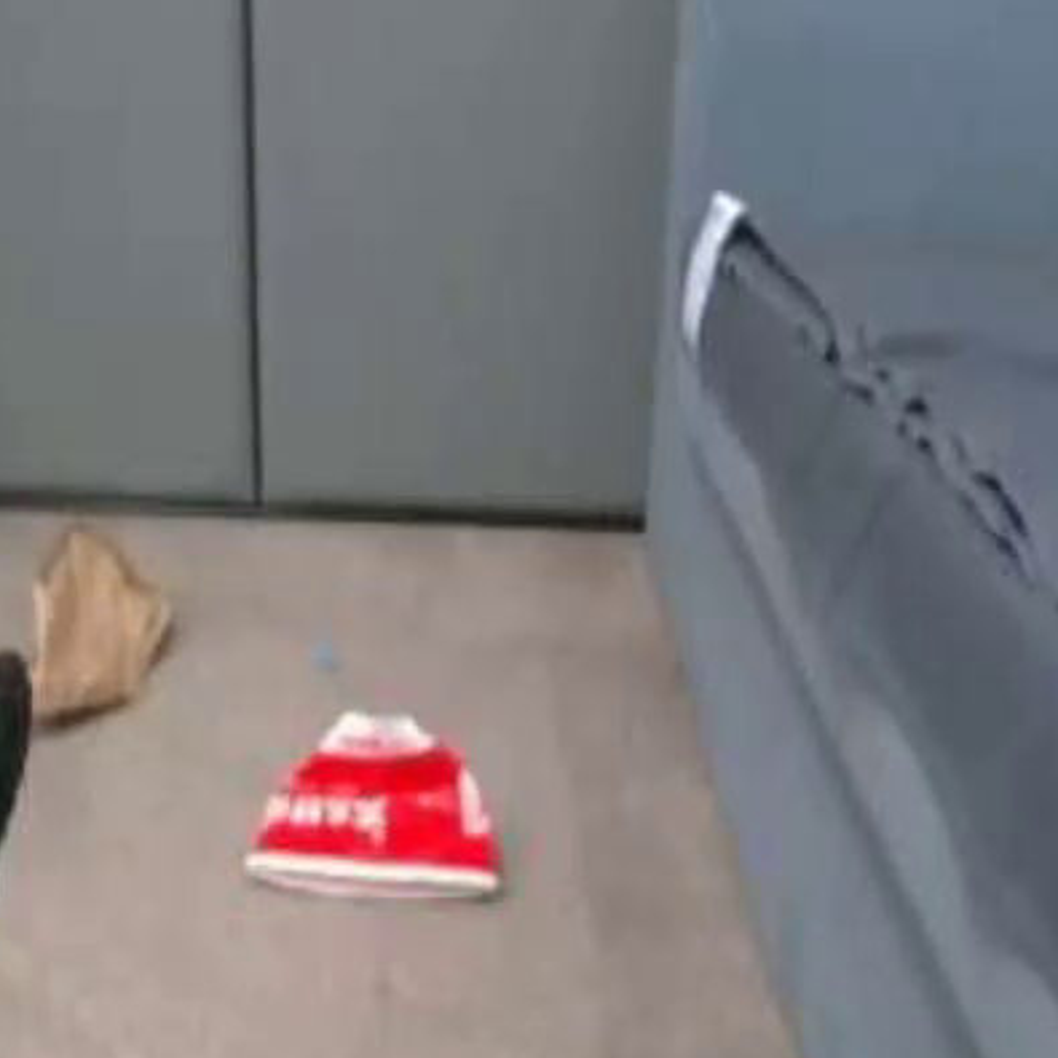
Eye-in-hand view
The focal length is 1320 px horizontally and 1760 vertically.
- What length does the red-and-white packet at x=379, y=812 have?
A) 25.2 cm
B) 15.3 cm
- B) 15.3 cm
- What is the distance between the camera and the red-and-white packet at x=379, y=812?
A) 92.6 cm
B) 54.0 cm
C) 158.6 cm
- A) 92.6 cm
